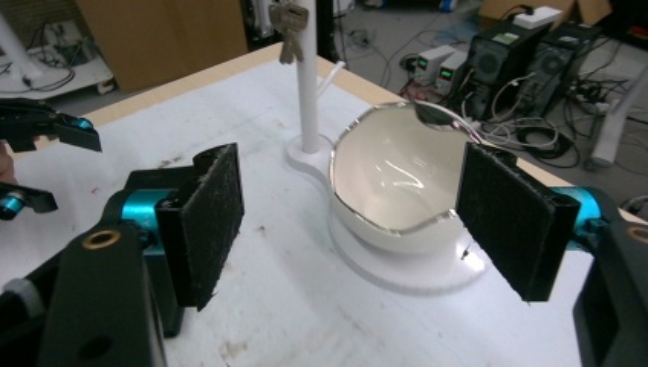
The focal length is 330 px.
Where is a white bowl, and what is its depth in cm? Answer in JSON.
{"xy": [396, 158], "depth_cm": 32.9}
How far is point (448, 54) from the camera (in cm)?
169.8
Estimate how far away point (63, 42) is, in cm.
171.9
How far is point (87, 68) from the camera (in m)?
1.802
